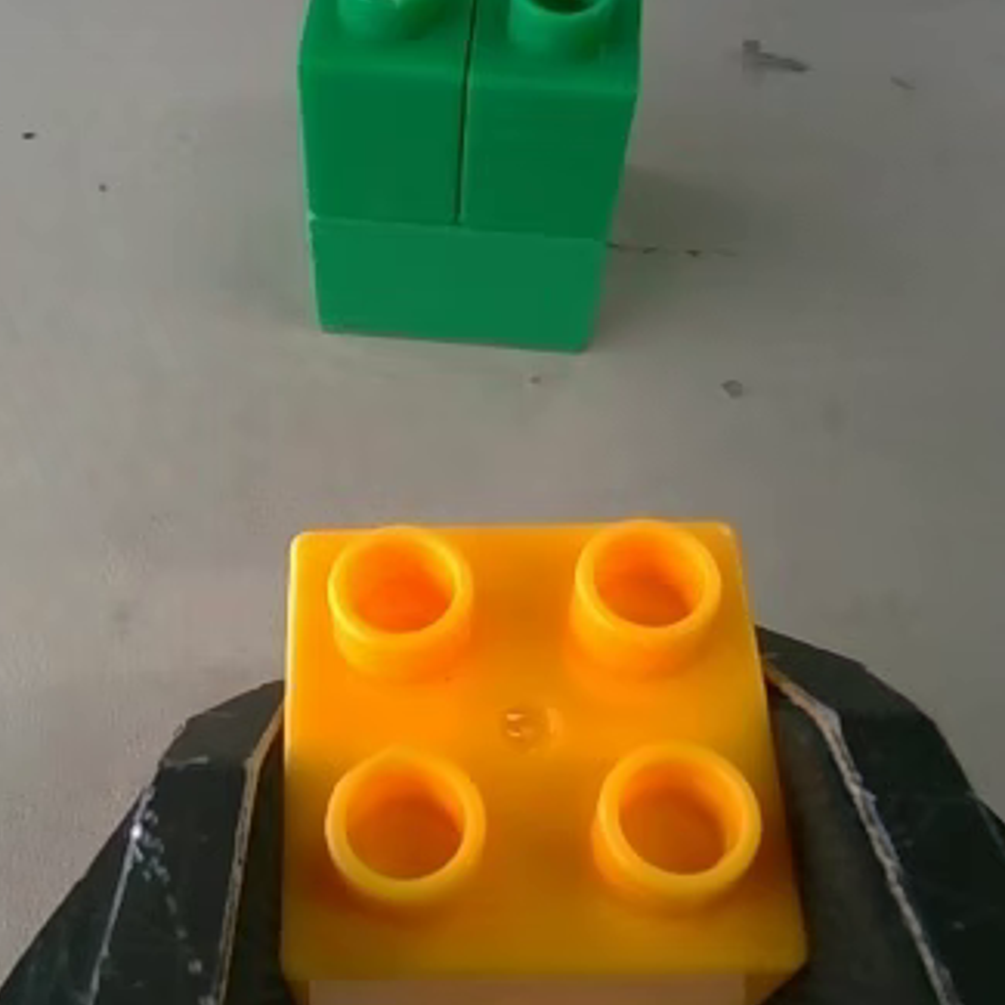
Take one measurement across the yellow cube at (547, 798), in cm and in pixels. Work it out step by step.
True size ≈ 3.3 cm
Endpoints: (285, 805), (779, 793)
Apparent size = √((779 − 285)² + (805 − 793)²) = 494 px
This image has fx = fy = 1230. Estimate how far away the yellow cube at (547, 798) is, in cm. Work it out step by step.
Distance = focal length × true size / apparent size = 1230 × 3.3 / 494 = 8.2 cm
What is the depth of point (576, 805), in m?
0.080
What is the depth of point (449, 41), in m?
0.113
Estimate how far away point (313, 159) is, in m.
0.121
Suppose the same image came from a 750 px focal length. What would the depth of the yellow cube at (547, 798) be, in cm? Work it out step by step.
Distance = focal length × true size / apparent size = 750 × 3.3 / 494 = 5.0 cm
